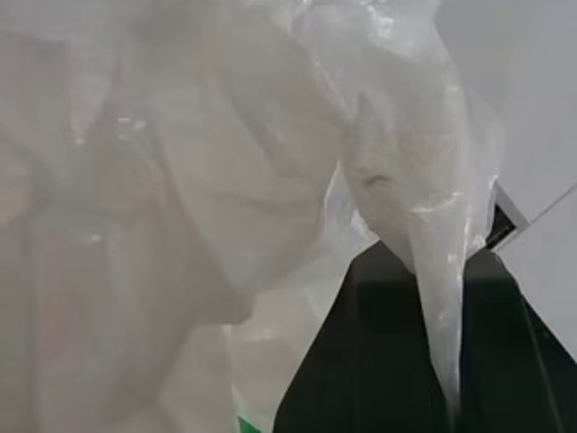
Estimate the distance between the camera and the point at (179, 32).
around 10.6 centimeters

Need to know the nearer one: the point at (228, 191) or the point at (424, 301).
the point at (424, 301)

Looking at this photo, is the point at (401, 13) or the point at (133, 235) farther from where the picture was taken?
the point at (133, 235)

is the plastic bag @ (397, 158) closer than 20 centimeters to the camera
Return a boolean.
true

How much farther than the point at (452, 340) is the point at (216, 131) from the camera?
around 3.8 centimeters

